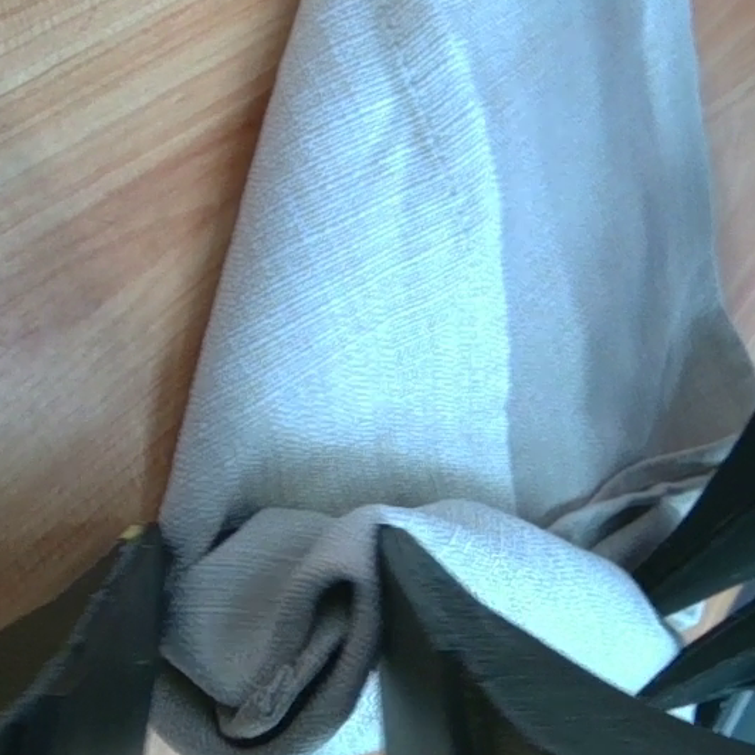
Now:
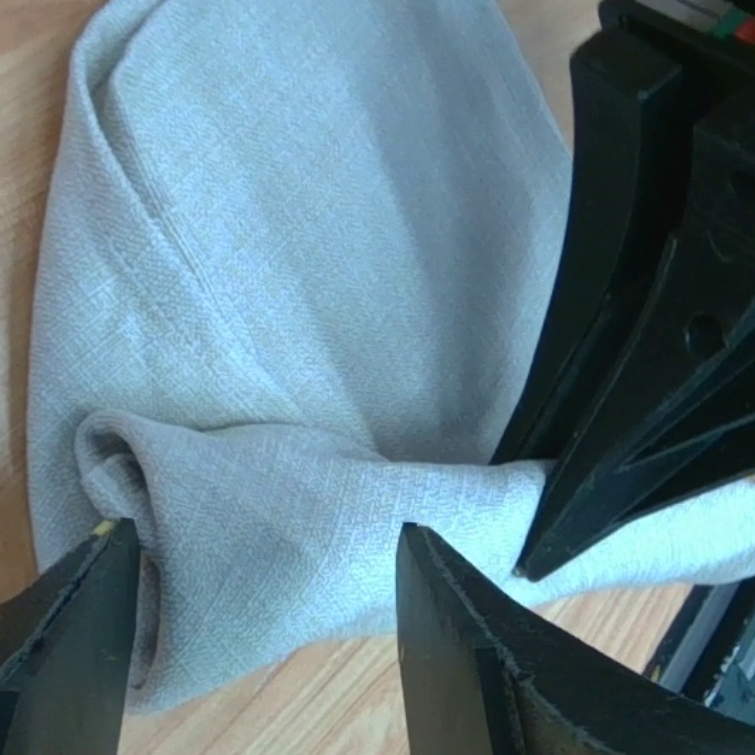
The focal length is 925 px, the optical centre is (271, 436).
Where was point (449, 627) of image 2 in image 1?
on the gripper
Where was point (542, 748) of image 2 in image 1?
on the gripper
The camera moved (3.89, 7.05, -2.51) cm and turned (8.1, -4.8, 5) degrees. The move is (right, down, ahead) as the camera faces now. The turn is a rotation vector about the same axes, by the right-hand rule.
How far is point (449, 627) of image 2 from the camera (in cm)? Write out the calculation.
Same point in image 1: it moves with the camera, so can't triangulate
Depth ≈ 10.7 cm
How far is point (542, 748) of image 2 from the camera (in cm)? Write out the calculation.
Same point in image 1: it moves with the camera, so can't triangulate
Depth ≈ 7.2 cm
